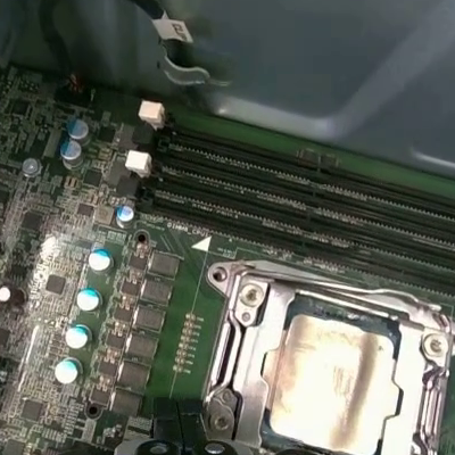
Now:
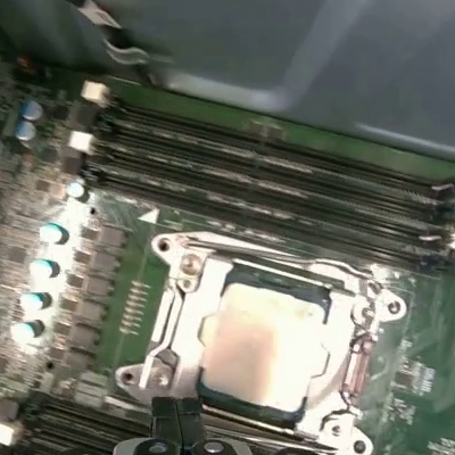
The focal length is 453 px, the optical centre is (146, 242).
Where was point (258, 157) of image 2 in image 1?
[312, 184]
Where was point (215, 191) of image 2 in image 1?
[270, 219]
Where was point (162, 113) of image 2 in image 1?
[213, 137]
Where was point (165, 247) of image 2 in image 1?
[220, 276]
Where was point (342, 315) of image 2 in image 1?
[412, 349]
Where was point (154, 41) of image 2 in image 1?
[217, 61]
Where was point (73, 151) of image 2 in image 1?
[127, 172]
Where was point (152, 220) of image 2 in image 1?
[205, 248]
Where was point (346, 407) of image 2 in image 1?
[424, 451]
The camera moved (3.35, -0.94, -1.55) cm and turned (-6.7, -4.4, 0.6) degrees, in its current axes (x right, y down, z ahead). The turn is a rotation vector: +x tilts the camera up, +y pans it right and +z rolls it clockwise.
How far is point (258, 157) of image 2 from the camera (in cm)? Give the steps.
Same point in image 1: (312, 184)
Lens distortion: small
With the camera's turn undone = (312, 184) rotated by (6.7, 4.4, -0.6) degrees = (356, 124)
Shift in x = 356 - 258 = 98 px
Pixels from centre = 356 - 146 = 210 px
Depth = (focal length * move right - pixels from centre * move ahead) / shift = (453 * 3.35 - 210 * (-1.55)) / 98 = (1517.55 - (-325.5)) / 98 = 1843.05 / 98 = 18.8 cm
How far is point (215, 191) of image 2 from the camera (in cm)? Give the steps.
Same point in image 1: (270, 219)
Lens distortion: small
With the camera's turn undone = (270, 219) rotated by (6.7, 4.4, -0.6) degrees = (310, 163)
Shift in x = 310 - 215 = 95 px
Pixels from centre = 310 - 146 = 164 px
Depth = (focal length * move right - pixels from centre * move ahead) / shift = (453 * 3.35 - 164 * (-1.55)) / 95 = (1517.55 - (-254.2)) / 95 = 1771.75 / 95 = 18.6 cm
